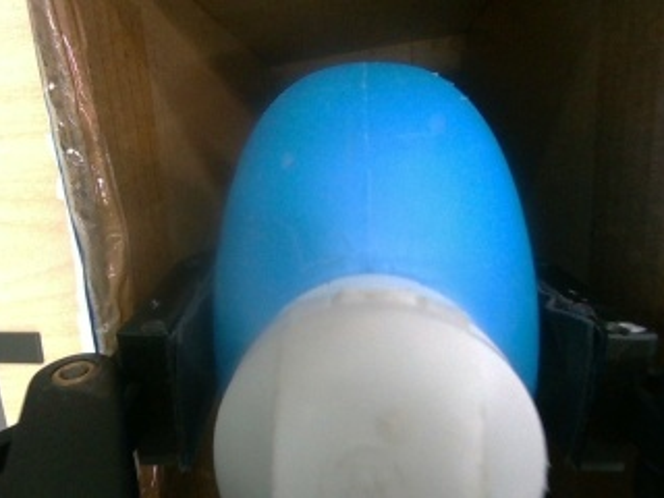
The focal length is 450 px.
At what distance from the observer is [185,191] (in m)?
0.108

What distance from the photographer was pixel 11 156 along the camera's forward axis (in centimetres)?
26.0

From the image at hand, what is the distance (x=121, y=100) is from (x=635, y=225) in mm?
94

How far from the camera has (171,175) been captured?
0.100m

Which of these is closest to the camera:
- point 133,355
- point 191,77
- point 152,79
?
point 133,355

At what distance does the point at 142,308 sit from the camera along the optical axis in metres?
0.071

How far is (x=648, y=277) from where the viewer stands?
0.216 ft

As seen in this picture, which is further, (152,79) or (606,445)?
(152,79)

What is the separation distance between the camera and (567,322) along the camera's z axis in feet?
0.234

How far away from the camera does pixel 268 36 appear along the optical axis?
160 millimetres

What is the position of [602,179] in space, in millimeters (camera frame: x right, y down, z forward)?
(52, -13, 87)

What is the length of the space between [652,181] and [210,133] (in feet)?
0.337

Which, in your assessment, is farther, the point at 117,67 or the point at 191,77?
the point at 191,77

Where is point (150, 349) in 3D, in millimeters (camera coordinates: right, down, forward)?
(-27, 15, 65)

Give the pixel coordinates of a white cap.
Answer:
[376, 281]

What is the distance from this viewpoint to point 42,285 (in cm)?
27.3

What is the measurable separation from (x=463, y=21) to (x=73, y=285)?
25.6 centimetres

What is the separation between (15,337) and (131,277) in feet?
0.900
